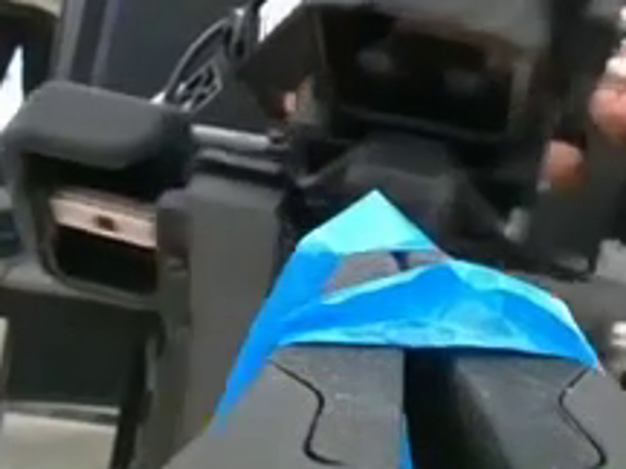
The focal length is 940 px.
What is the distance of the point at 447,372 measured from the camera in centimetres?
8.4

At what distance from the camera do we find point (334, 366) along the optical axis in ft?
0.25

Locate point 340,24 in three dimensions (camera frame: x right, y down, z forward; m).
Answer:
(0.006, -0.043, 0.190)

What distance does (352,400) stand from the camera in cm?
7.0

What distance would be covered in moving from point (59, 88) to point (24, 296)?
769mm

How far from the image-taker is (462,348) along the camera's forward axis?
0.08 metres

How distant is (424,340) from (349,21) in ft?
0.38

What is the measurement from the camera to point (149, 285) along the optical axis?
24.3 cm

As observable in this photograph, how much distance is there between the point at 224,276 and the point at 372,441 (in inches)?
5.68

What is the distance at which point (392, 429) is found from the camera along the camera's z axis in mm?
67

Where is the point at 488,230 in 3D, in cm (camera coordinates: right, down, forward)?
(3.9, -0.1, 21.2)

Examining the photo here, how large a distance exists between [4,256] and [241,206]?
32.35 inches

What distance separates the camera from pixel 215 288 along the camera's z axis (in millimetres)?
209

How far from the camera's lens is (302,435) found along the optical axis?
0.07m

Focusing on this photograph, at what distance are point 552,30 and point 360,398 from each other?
13.0cm

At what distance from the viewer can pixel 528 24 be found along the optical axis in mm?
178

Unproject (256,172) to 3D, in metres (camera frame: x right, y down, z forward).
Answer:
(-0.013, -0.015, 0.216)
